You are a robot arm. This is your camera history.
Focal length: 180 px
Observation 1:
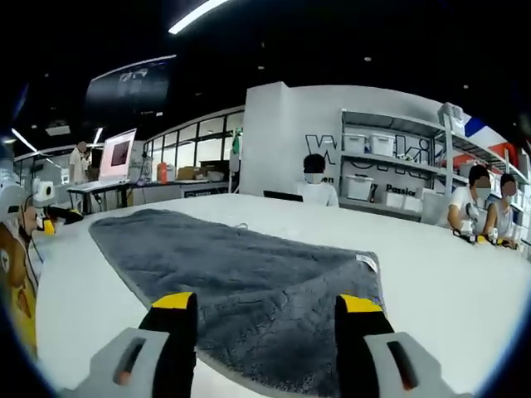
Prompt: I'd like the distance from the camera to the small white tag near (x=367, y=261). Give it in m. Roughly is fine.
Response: 0.3

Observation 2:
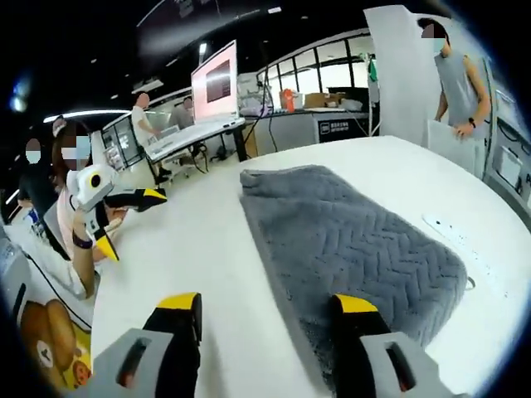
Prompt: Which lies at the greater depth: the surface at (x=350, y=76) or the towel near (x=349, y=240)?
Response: surface at (x=350, y=76)

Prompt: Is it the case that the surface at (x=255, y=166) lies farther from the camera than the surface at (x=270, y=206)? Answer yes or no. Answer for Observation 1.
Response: Yes

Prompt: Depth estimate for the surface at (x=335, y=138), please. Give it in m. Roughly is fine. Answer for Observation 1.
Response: 2.3

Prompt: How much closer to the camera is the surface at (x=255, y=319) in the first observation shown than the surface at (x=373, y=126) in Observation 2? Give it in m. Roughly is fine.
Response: 1.7

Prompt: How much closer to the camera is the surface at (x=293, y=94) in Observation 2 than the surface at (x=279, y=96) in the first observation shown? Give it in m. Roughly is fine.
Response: 0.6

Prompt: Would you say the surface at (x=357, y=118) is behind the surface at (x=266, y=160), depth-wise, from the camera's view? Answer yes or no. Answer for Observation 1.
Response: No

